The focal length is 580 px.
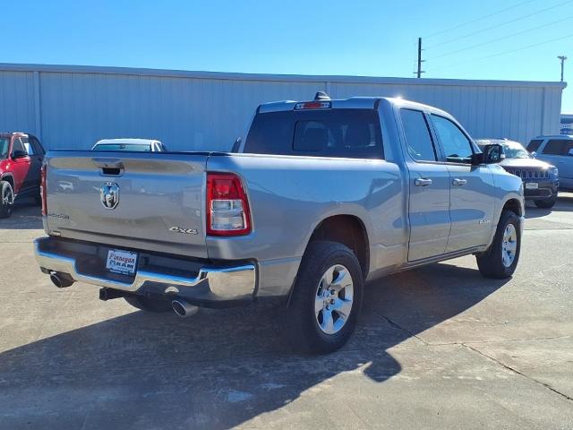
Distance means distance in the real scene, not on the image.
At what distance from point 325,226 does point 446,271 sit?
11.8 ft

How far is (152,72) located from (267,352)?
15.1 m

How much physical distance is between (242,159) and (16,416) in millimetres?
2070

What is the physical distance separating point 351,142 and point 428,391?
2.46m

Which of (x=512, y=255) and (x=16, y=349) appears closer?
(x=16, y=349)

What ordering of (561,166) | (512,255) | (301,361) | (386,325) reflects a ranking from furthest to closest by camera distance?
(561,166), (512,255), (386,325), (301,361)

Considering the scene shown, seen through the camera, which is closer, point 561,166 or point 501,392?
point 501,392

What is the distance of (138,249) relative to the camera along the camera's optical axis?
13.4 ft

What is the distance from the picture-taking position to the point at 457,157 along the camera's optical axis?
20.3 ft

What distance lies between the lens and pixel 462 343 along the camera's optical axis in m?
4.86

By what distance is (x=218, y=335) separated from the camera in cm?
498

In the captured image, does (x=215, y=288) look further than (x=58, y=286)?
No

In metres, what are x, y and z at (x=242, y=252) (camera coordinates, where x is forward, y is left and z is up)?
(3.68, 0.28, -0.24)

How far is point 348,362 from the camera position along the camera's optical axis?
438 cm

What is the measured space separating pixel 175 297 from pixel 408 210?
2374 mm

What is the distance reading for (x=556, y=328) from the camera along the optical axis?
5352 millimetres

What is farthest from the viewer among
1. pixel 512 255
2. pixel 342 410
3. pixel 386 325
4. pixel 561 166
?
pixel 561 166

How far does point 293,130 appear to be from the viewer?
591cm

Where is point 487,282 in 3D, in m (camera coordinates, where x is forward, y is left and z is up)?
(7.04, -2.45, -0.82)

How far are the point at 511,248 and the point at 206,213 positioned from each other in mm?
4930

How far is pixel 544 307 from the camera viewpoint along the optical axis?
6.00m

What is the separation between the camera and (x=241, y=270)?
145 inches

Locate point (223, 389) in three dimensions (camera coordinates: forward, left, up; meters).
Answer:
(3.87, 0.42, -1.17)
